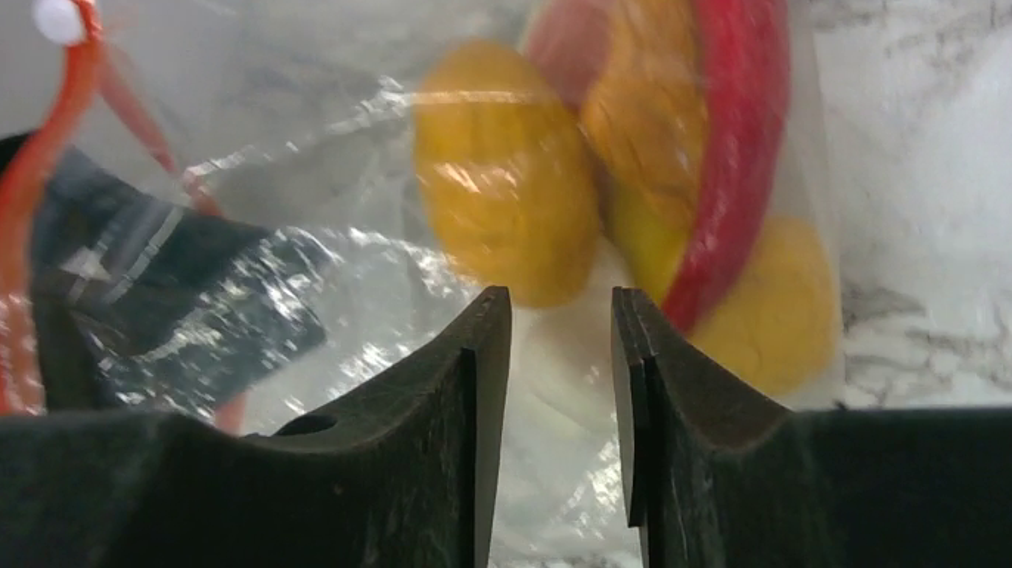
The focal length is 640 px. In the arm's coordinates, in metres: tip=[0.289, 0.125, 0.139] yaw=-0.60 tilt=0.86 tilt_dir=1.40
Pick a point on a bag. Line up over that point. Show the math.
Bag: pixel (515, 115)
Spot straight below the gripper: (649, 258)
Offset right in the picture ~ -0.036 m
Offset up in the picture ~ 0.044 m
Picture right, in the arm's axes = (cos(yaw), sin(yaw)) = (cos(-0.60), sin(-0.60)) = (0.825, -0.565)
Picture up, in the arm's axes = (-sin(yaw), cos(yaw)) = (0.565, 0.825)
Move = offset right * picture right + offset up * picture up = -0.036 * (0.825, -0.565) + 0.044 * (0.565, 0.825) = (-0.005, 0.057) m
Target = tip + move = (0.289, 0.125) + (-0.005, 0.057) = (0.284, 0.182) m
Length of the move = sqrt((-0.005)**2 + 0.057**2) = 0.057 m
Lined up already (within 0.02 m)? 0.057 >= 0.02, so no
